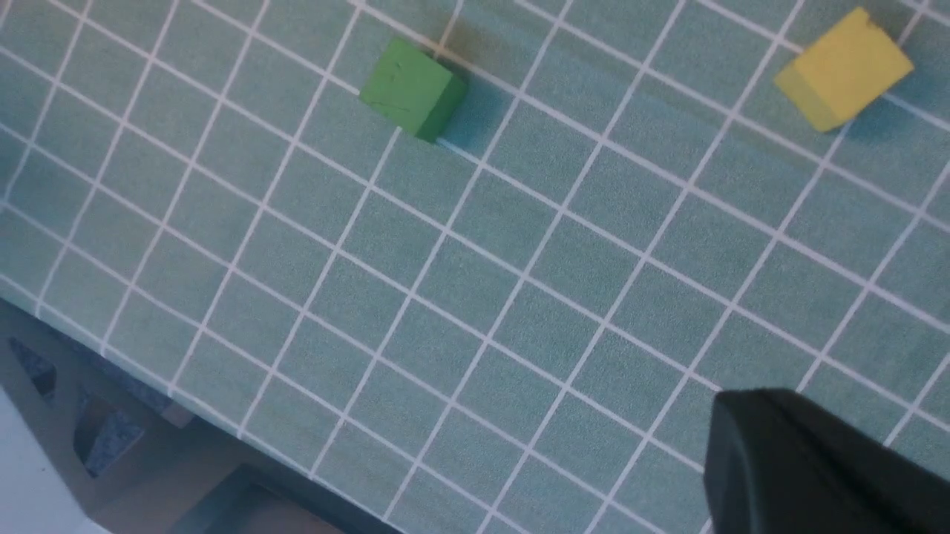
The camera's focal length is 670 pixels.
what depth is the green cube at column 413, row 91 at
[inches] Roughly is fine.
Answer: The camera is 13 in from the green cube at column 413, row 91.
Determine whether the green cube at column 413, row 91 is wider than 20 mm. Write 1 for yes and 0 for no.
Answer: 1
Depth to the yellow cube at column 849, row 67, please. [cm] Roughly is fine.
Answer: It's roughly 29 cm from the lens.
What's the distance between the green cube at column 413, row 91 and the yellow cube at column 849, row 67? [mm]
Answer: It's about 194 mm.
